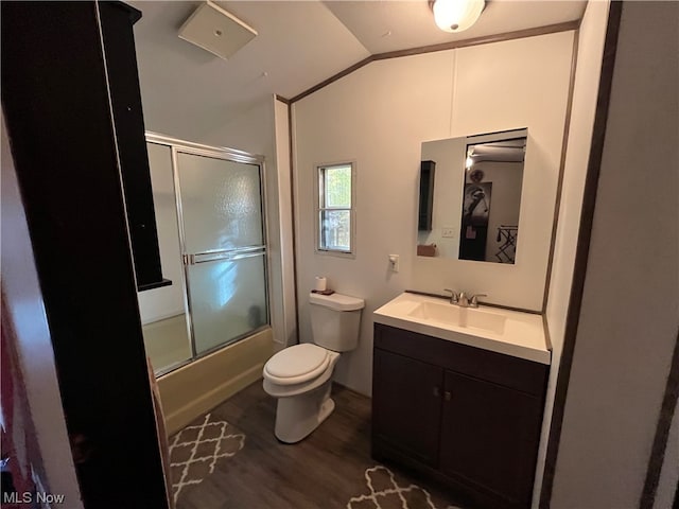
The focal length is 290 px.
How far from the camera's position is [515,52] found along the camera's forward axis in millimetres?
1427

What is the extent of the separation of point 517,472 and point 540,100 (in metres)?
1.71

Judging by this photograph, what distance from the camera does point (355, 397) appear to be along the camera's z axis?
2.19 meters

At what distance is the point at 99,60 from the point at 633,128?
3.44 feet

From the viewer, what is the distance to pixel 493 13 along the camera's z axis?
4.30ft

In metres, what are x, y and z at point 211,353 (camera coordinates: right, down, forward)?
(-0.94, 0.73, 2.12)

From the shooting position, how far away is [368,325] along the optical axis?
212 cm

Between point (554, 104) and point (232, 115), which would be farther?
point (232, 115)

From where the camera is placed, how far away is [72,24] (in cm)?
38

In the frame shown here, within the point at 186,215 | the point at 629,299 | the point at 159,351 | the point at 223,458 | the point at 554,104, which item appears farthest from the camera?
the point at 159,351

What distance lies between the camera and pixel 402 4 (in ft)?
4.33

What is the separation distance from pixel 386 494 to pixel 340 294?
1201 millimetres

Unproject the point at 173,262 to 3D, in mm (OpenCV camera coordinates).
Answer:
(-1486, 71, 2584)

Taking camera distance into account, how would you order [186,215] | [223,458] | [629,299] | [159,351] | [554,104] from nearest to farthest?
[629,299]
[554,104]
[223,458]
[186,215]
[159,351]

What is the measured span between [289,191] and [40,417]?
6.31 ft

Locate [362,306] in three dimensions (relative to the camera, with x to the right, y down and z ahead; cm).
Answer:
(16, 38, 207)

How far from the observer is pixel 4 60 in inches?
13.6

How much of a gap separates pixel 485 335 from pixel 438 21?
1.38 m

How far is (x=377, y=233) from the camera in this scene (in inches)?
78.0

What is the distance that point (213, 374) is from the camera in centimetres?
212

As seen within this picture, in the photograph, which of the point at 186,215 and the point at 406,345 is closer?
the point at 406,345

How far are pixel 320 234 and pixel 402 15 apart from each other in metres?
1.40

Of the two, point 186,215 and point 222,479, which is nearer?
point 222,479
